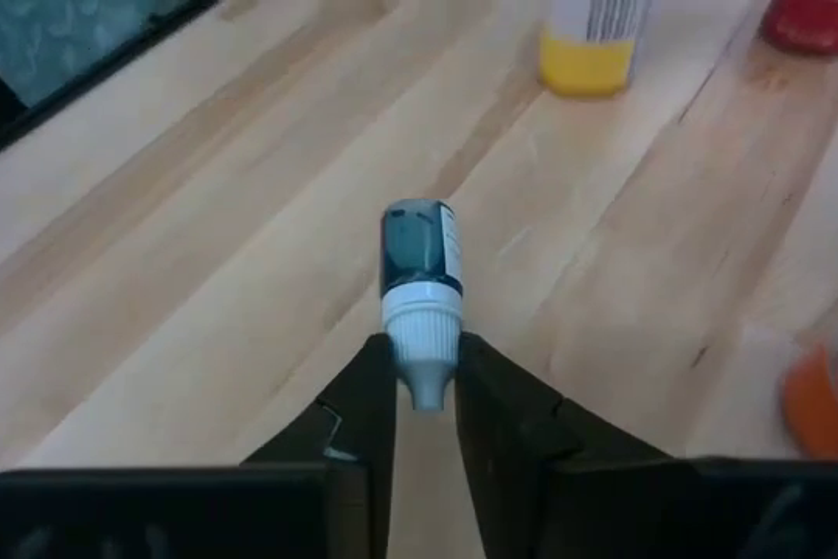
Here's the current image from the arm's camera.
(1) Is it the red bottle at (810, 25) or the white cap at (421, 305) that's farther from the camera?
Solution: the red bottle
